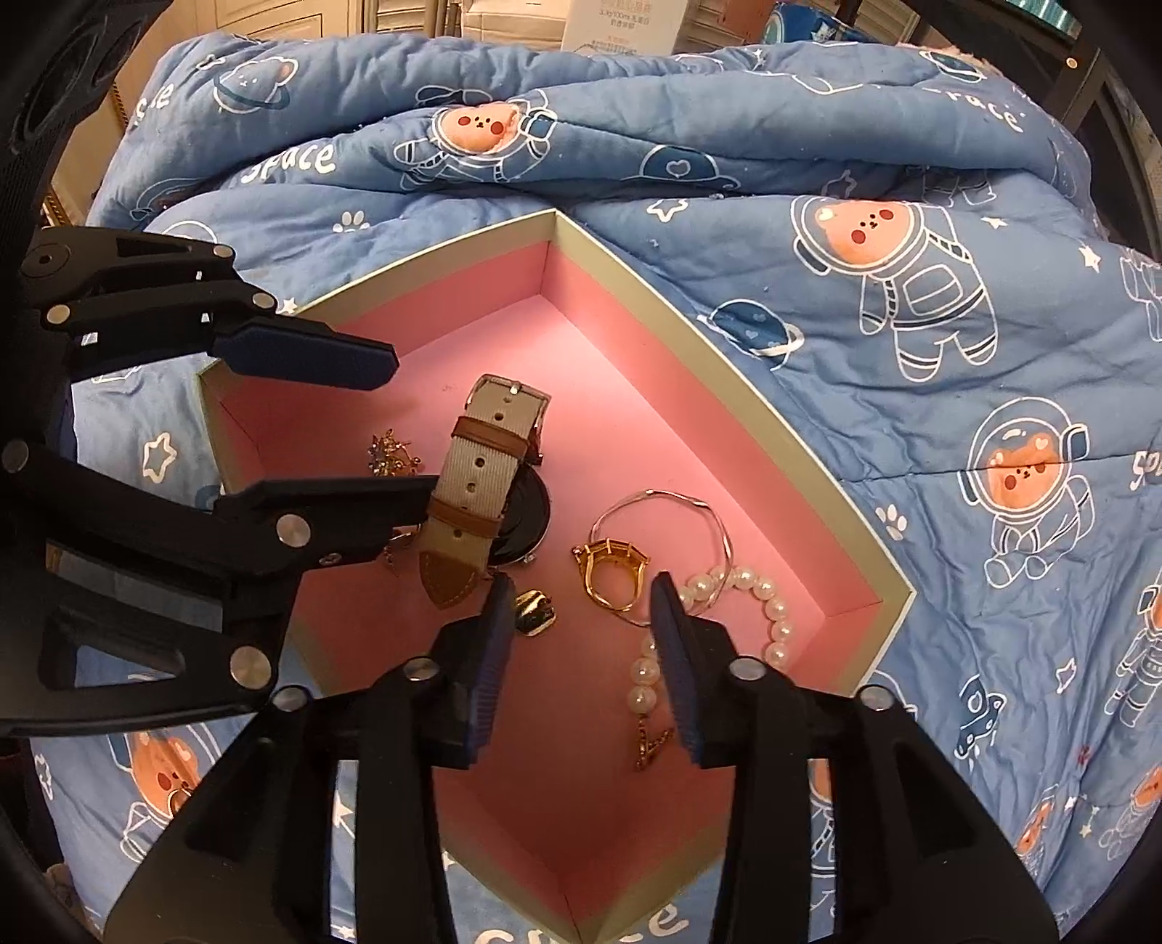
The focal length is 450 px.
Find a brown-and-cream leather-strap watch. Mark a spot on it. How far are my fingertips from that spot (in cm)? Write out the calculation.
Where the fingertips would meet: pixel (583, 591), depth ≈ 12.9 cm
Brown-and-cream leather-strap watch: pixel (498, 430), depth ≈ 10.1 cm
Forward = object depth − fingertip depth = 10.1 − 12.9 = -2.8 cm
Right of the fingertips ≈ -2.0 cm
Down from the fingertips ≈ -4.5 cm
Distance = √(forward² + right² + down²) = √((-2.8)² + (-2.0)² + (-4.5)²) = 5.7 cm
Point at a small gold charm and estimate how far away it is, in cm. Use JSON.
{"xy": [389, 454], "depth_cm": 14.8}
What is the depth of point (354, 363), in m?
0.119
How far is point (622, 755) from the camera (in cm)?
12.5
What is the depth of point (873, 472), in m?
0.190
